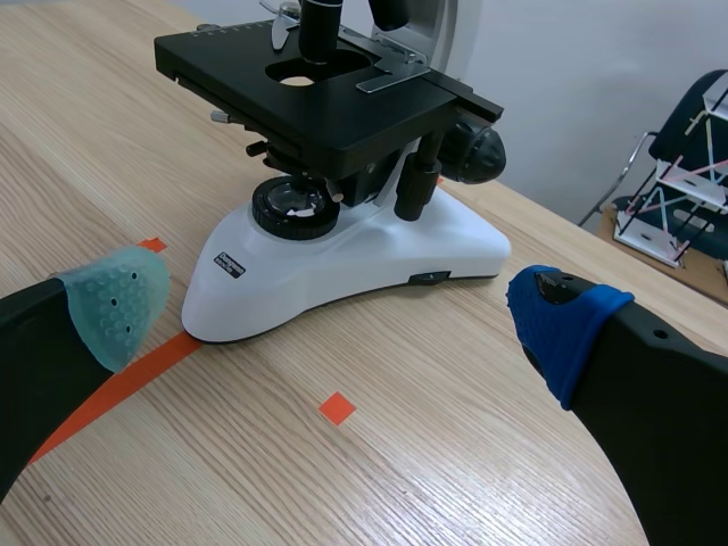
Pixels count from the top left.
**Question:** Point [687, 85] is how far from the camera?
**Answer:** The camera is 1.277 m from point [687, 85].

**Question:** Point [619, 171] is how far from the camera?
**Answer:** The camera is 1.486 m from point [619, 171].

**Question:** Point [513, 23] is how far from the camera?
**Answer:** The camera is 1.132 m from point [513, 23].

